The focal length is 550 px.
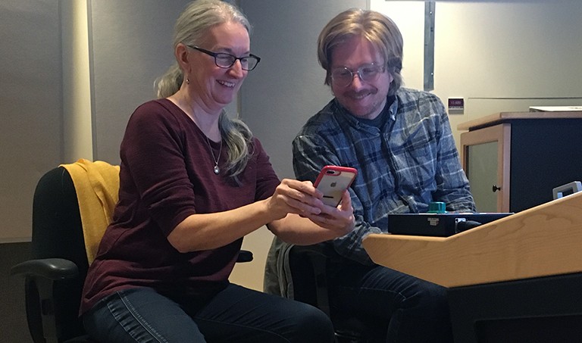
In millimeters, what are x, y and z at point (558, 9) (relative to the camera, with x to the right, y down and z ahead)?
(1451, -879, 2953)

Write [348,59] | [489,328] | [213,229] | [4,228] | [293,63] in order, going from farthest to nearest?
[293,63] → [4,228] → [348,59] → [213,229] → [489,328]

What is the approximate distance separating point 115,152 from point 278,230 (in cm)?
112

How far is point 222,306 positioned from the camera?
127 centimetres

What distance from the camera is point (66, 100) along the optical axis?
7.27ft

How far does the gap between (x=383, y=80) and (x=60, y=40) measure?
1381mm

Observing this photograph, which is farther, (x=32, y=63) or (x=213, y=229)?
(x=32, y=63)

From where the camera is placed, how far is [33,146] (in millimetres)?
2166

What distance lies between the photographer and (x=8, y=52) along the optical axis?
211 cm

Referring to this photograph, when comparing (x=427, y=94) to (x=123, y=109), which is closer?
(x=427, y=94)

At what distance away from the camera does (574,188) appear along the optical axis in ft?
3.11

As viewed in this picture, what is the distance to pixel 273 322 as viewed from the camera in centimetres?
123

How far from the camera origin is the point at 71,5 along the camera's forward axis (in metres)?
2.23

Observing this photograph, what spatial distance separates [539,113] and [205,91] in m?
1.51

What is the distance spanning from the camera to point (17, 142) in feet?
7.00

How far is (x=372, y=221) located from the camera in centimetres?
151

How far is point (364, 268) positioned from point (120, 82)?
1366mm

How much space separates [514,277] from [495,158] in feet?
5.82

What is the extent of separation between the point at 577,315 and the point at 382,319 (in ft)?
2.48

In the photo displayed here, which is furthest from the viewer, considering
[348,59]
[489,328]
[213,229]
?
[348,59]

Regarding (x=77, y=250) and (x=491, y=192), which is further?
(x=491, y=192)

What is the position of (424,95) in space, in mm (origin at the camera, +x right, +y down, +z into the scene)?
(422, -239, 1720)

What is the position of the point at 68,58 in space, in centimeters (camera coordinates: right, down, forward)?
(-91, -46, 222)
